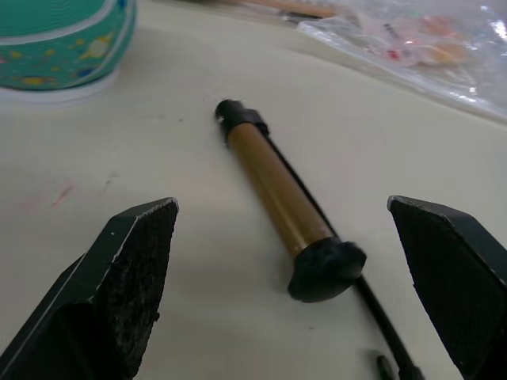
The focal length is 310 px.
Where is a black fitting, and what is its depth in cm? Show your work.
Pixel: (231, 114)
Edges: (217, 121), (261, 116)
Apparent size = sqrt((261 - 217)^2 + (121 - 116)^2) = 44 px
Physical size: about 3.8 cm
Depth = focal length * physical size / apparent size = 310 * 3.8 / 44 = 26.8 cm
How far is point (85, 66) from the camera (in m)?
0.27
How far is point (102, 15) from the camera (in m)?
0.25
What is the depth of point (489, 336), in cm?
6.0
